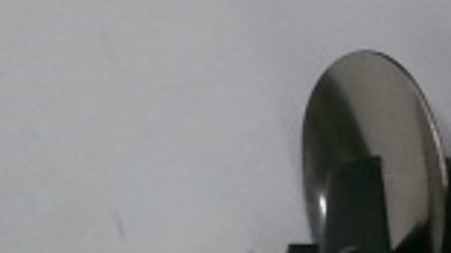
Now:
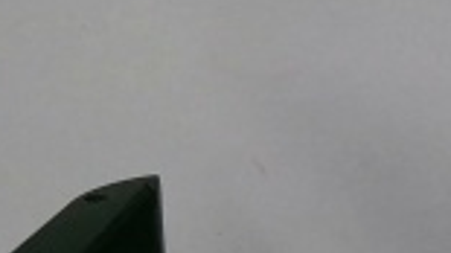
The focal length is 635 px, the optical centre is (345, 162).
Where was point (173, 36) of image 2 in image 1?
out of view
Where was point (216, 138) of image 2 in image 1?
[81, 165]
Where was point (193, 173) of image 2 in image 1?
[39, 213]
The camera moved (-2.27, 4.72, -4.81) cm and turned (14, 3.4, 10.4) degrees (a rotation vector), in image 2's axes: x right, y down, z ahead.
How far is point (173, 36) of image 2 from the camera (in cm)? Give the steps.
Same point in image 1: out of view, so can't triangulate
Depth by eye ~ 19.1 cm
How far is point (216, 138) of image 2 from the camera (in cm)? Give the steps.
Same point in image 1: (81, 165)
Lens distortion: small
Corrected for the turn = (81, 165) rotated by (-14, -3.4, -10.4) degrees = (43, 381)
Shift in y = 381 - 138 = 243 px
Pixels from centre = 381 - 162 = 219 px
Depth = (focal length * move down - pixels from centre * move ahead) / shift = (635 * 4.72 - 219 * (-4.81)) / 243 = (2997.2 - (-1053.39)) / 243 = 4050.59 / 243 = 16.7 cm
